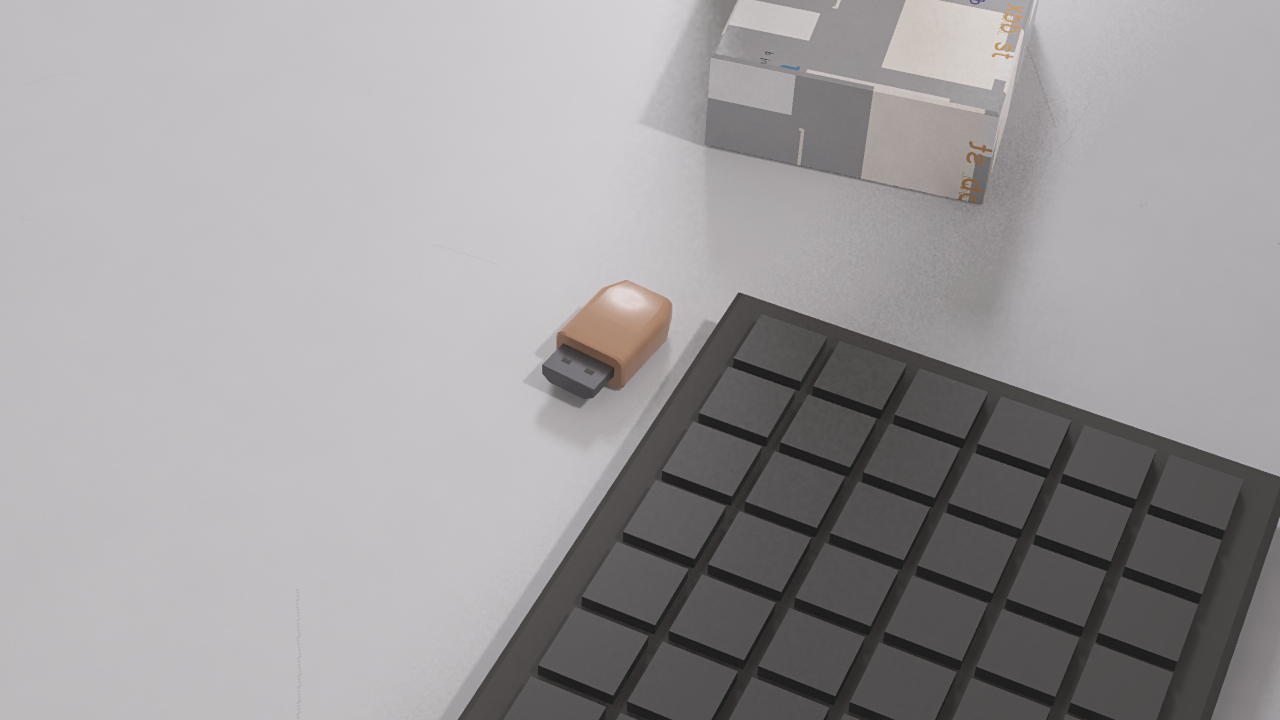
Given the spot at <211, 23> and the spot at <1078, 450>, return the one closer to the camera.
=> It's the spot at <1078, 450>.
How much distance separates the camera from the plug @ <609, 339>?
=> 48.5 centimeters from the camera.
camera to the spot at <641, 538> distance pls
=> The depth is 43.4 centimeters.
